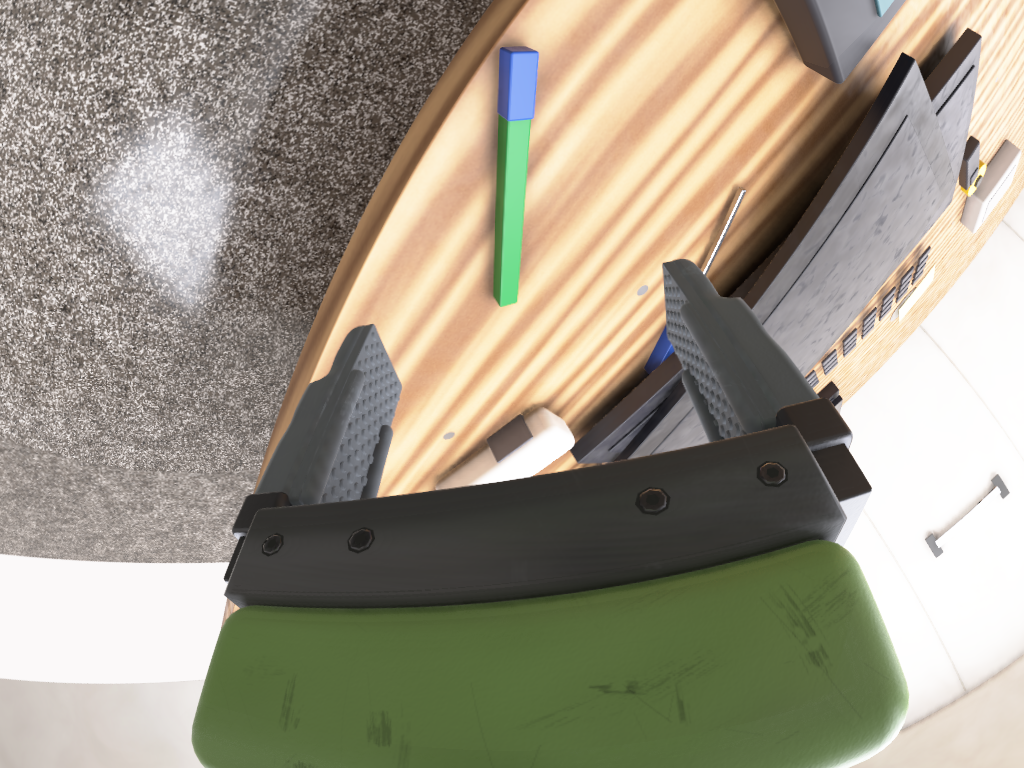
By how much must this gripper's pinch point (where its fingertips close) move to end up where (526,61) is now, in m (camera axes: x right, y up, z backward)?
(0.006, 0.184, -0.093)

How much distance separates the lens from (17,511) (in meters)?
1.099

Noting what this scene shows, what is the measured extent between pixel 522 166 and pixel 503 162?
0.047ft

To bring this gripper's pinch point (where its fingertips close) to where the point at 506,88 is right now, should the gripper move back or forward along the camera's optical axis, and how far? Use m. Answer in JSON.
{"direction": "forward", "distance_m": 0.108}

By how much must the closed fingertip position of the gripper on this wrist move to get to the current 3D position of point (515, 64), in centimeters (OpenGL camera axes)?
(-0.1, 18.1, -9.3)

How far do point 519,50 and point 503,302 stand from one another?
0.219 meters

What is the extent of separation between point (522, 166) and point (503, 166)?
14 millimetres

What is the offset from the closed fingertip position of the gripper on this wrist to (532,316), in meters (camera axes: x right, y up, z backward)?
(0.017, 0.050, -0.319)

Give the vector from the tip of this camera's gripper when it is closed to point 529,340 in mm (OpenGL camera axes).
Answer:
(15, 28, -347)

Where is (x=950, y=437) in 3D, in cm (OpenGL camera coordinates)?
(213.8, -26.1, -155.3)

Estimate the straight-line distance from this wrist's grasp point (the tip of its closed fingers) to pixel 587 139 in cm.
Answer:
25.8

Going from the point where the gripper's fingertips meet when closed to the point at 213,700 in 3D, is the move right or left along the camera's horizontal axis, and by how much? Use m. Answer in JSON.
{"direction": "left", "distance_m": 0.045}

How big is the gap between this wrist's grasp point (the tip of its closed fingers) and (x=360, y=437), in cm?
6.3

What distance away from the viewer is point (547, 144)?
0.323 m

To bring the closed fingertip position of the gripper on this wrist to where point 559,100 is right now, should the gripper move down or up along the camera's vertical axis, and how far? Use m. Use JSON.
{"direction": "up", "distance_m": 0.188}

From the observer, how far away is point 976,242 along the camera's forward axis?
4.014 ft

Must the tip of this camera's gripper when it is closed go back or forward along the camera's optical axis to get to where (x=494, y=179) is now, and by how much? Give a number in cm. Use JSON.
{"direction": "forward", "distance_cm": 17.8}

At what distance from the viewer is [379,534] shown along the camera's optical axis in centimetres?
6.6

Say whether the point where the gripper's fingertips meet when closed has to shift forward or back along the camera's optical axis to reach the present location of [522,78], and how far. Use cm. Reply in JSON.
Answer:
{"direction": "forward", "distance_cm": 10.2}

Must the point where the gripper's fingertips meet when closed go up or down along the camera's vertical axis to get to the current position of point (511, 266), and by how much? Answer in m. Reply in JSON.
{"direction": "up", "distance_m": 0.080}
